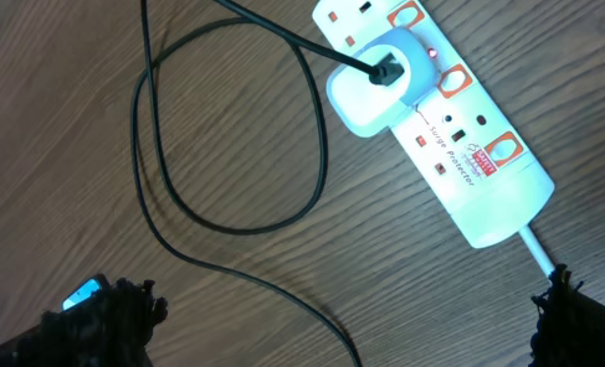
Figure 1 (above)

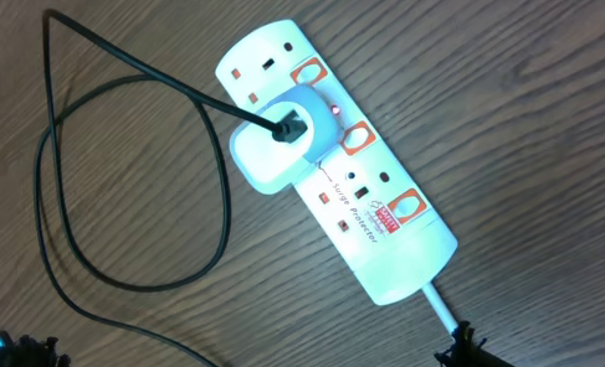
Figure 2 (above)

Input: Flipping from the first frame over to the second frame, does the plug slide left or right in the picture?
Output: left
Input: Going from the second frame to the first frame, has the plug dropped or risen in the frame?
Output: risen
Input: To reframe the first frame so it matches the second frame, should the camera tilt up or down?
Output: up
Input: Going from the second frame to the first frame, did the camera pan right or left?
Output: left
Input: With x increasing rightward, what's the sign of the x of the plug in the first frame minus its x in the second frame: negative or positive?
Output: positive
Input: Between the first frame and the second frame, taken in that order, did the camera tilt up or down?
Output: up
